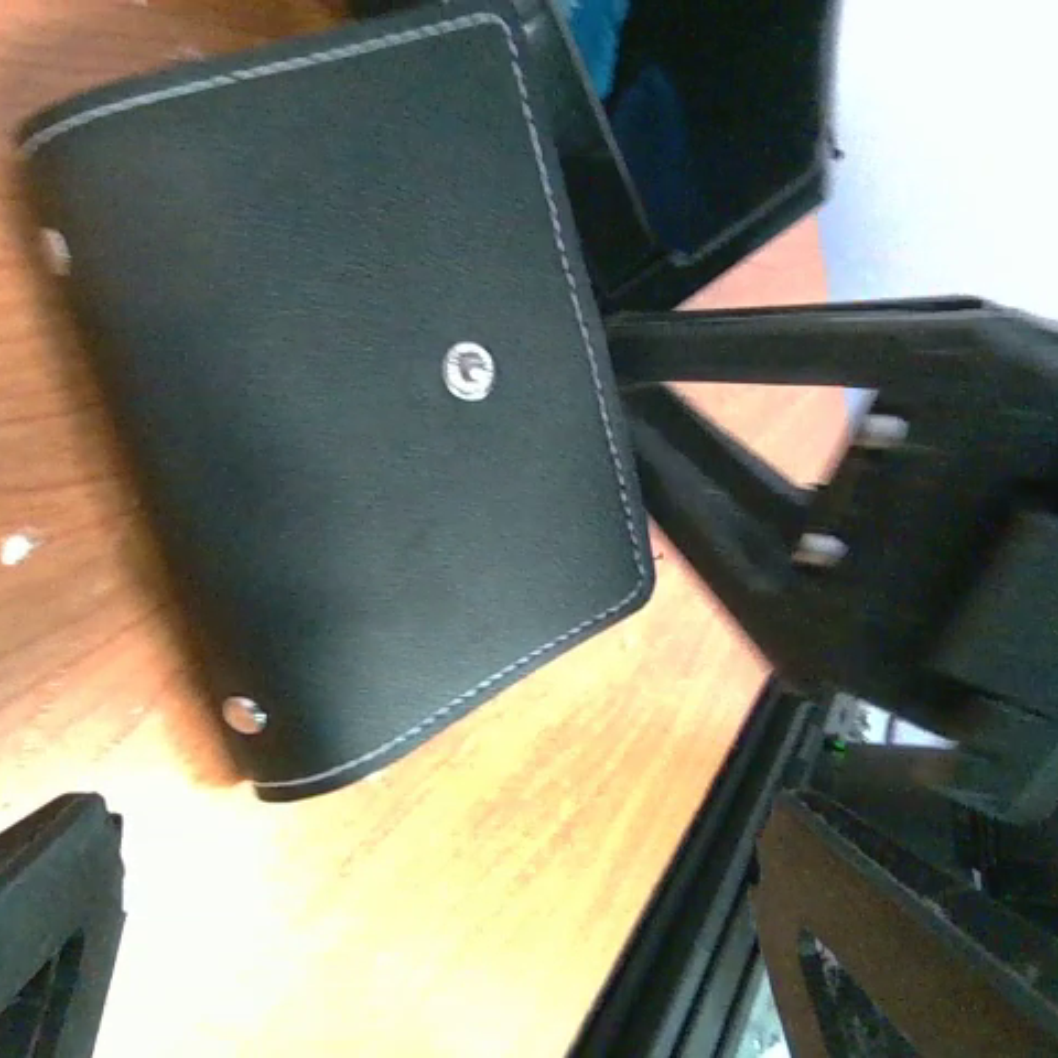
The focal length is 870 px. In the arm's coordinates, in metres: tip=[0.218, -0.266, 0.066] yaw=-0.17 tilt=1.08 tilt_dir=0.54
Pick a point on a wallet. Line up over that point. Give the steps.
Wallet: at (309, 241)
Where the gripper would land: (123, 806)
Offset right in the picture ≈ -0.001 m
Offset up in the picture ≈ 0.080 m
Picture right, in the arm's axes = (cos(yaw), sin(yaw)) = (cos(-0.17), sin(-0.17)) = (0.986, -0.169)
Picture up, in the arm's axes = (-sin(yaw), cos(yaw)) = (0.169, 0.986)
Move = offset right × picture right + offset up × picture up = -0.001 × (0.986, -0.169) + 0.080 × (0.169, 0.986) = (0.013, 0.079) m
New position = tip + move = (0.218, -0.266) + (0.013, 0.079) = (0.231, -0.187) m
Distance to move = √(0.013² + 0.079²) = 0.080 m
Lined up to begin with (within 0.02 m)? 0.080 ≥ 0.02, so no
